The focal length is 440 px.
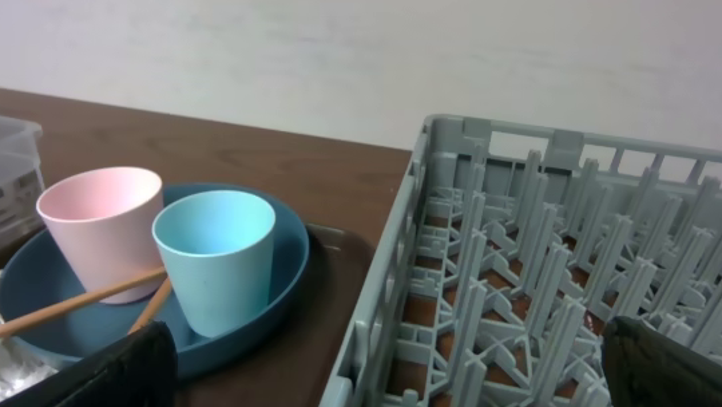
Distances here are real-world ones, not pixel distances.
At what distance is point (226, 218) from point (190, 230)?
0.025m

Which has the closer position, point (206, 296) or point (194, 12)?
point (206, 296)

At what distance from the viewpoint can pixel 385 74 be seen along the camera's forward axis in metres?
0.570

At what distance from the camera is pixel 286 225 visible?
0.360 m

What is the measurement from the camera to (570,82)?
1.680ft

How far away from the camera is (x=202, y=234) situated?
0.315 meters

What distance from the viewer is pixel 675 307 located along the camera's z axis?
33.1 cm

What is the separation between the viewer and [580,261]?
0.390 metres

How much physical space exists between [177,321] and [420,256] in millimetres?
202

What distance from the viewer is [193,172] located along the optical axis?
533 millimetres

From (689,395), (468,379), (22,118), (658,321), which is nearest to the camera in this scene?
(689,395)

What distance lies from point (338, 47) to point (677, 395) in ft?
1.834

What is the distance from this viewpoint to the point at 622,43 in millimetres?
478

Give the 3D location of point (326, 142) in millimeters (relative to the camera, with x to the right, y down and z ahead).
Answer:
(-49, -88, 628)

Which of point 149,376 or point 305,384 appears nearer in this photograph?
point 149,376

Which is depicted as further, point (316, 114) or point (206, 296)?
point (316, 114)

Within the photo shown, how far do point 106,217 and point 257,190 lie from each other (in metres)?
0.225

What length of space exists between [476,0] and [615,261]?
1.100 feet

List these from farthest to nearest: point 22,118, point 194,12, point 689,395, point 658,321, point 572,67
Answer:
point 22,118, point 194,12, point 572,67, point 658,321, point 689,395

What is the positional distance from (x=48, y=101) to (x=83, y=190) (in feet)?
1.704

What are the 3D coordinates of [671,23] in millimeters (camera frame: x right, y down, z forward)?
(342, -198, 456)

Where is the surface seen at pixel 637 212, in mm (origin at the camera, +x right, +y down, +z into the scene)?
(268, 8, 407)

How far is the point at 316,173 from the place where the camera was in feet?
1.786
